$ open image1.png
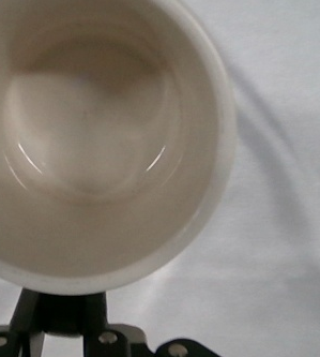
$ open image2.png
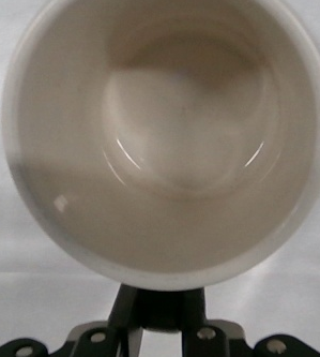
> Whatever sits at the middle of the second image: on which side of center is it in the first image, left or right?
left
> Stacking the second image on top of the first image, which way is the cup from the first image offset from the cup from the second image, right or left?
left
